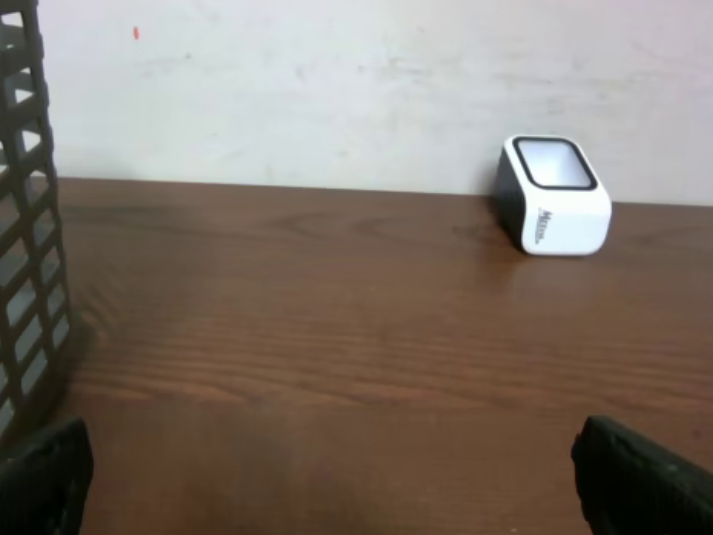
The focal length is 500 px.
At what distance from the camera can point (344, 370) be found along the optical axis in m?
0.344

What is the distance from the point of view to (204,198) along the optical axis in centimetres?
55.2

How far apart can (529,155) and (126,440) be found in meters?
0.445

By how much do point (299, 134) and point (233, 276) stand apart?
21.6 centimetres

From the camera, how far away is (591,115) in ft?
1.893

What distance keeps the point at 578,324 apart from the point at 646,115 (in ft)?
1.034

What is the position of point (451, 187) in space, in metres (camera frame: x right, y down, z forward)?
(0.115, -0.097, 0.613)

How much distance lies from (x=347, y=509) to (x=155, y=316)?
0.209 meters

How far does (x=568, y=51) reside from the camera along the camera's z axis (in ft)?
1.766

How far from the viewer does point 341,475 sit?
0.898 feet

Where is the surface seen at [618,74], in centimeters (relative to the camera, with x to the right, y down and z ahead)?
(28.5, -21.1, 55.5)

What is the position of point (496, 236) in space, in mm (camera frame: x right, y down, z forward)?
(145, -32, 531)

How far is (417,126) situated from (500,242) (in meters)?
0.164

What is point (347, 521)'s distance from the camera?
25.2 cm

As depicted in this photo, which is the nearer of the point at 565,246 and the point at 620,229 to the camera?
the point at 565,246

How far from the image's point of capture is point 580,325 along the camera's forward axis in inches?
16.22

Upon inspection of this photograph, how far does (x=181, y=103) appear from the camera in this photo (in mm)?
540

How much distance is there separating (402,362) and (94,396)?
0.204m

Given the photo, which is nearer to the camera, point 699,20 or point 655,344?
point 655,344

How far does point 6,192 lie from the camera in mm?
209

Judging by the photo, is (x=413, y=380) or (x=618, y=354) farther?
(x=618, y=354)

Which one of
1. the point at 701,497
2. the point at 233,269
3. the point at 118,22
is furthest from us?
the point at 118,22

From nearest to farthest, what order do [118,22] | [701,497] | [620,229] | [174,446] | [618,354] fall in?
[701,497]
[174,446]
[618,354]
[118,22]
[620,229]
